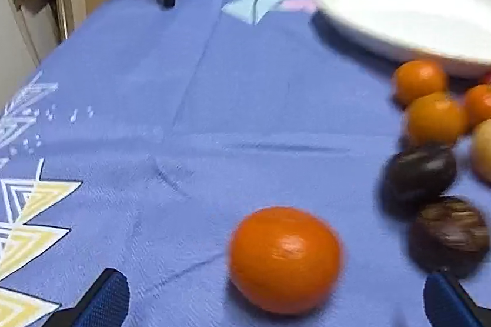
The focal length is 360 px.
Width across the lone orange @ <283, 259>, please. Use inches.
Approximately 1.7 inches
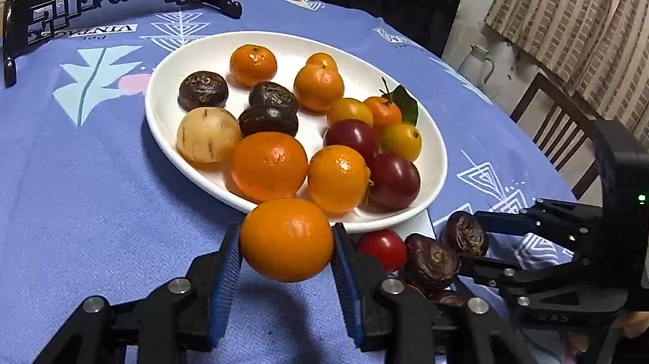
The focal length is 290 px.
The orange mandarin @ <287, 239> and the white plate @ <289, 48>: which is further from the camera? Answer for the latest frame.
The white plate
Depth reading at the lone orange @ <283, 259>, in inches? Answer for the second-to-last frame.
Approximately 5.0 inches
